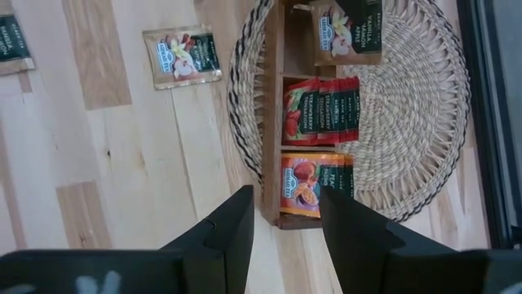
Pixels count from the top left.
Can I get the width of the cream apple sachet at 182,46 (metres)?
0.073 m.
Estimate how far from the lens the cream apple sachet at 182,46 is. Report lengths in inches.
11.8 in.
